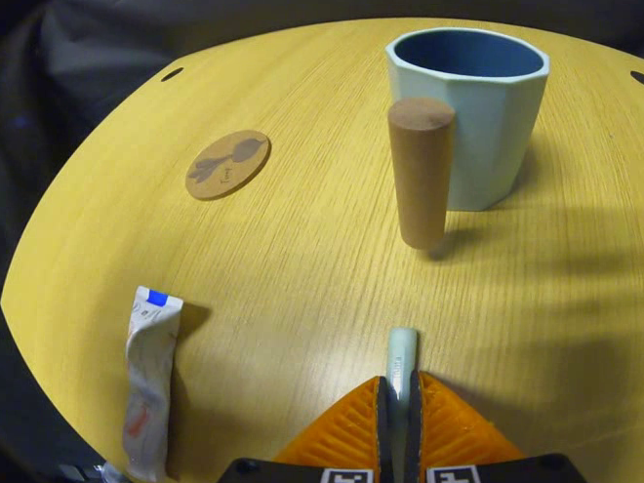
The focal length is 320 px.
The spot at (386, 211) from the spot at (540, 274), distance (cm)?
Just about 10.4 cm.
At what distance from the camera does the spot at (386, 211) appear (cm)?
It's 19.4 cm away.
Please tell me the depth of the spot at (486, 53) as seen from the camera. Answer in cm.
Roughly 13.2 cm from the viewpoint.
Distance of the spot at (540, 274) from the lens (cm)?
Somewhere near 14.1 cm.
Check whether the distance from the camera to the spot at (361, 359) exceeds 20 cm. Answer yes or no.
No.
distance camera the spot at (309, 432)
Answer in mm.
Roughly 88 mm.
